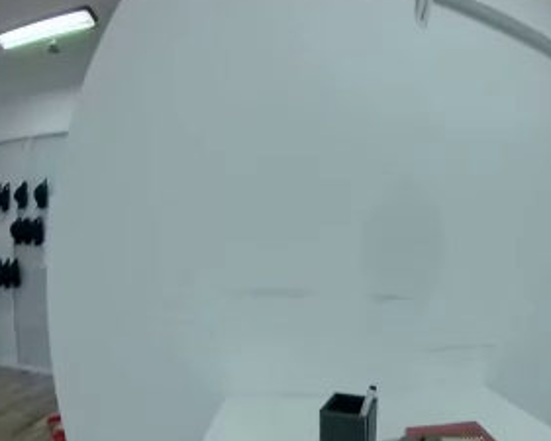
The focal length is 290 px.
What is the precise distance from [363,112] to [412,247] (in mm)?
412

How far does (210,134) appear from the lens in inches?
33.83

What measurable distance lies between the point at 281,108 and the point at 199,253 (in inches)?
17.07

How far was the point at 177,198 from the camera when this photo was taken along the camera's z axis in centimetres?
83.8

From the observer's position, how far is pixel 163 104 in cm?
88.8

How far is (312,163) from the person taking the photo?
0.821m

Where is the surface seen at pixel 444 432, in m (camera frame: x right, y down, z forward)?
(0.293, 0.410, 0.410)

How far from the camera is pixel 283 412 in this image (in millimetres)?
639

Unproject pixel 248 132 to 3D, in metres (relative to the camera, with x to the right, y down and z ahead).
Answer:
(-0.078, -0.232, 0.851)

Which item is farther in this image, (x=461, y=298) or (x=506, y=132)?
(x=506, y=132)

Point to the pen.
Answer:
[371,392]

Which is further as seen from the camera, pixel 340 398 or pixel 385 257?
pixel 385 257

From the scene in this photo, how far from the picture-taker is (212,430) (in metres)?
0.577

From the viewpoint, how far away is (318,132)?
2.739 feet

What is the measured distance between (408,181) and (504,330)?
1.869 feet

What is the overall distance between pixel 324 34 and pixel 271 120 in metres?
0.328

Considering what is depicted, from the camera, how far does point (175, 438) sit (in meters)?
0.735
